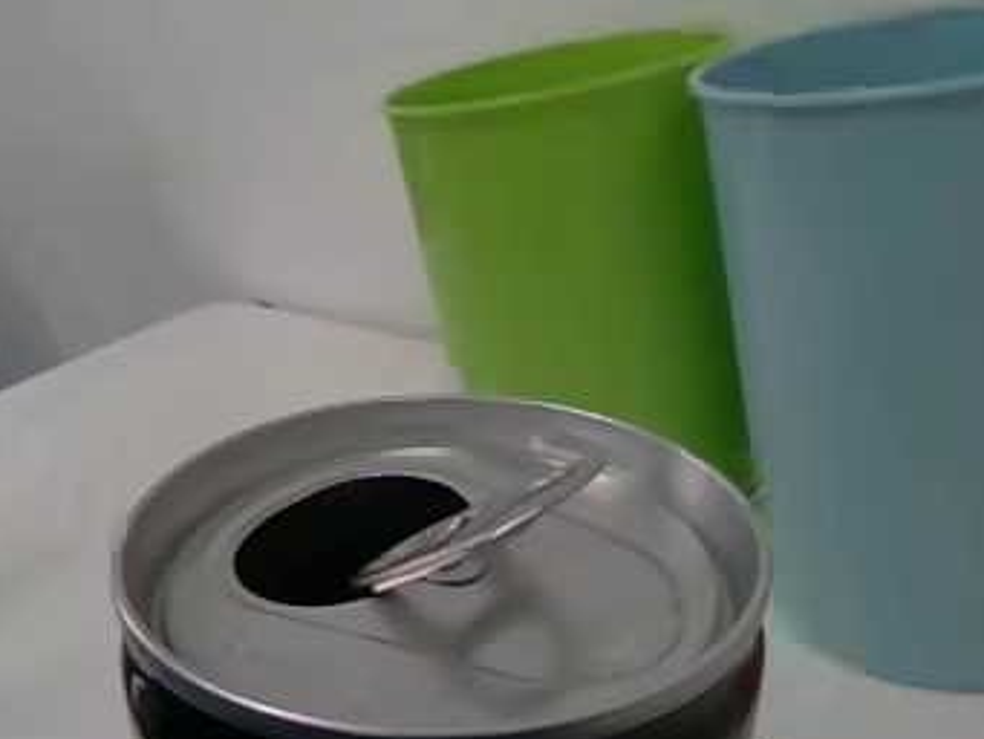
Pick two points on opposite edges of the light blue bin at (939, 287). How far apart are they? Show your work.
True size ≈ 26.4 cm
Opposite edges: (917, 15), (917, 685)
Size in the image = 685 − 15 = 670 px
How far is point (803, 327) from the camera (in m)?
0.39
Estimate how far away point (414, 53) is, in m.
0.75
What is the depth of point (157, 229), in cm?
114.0
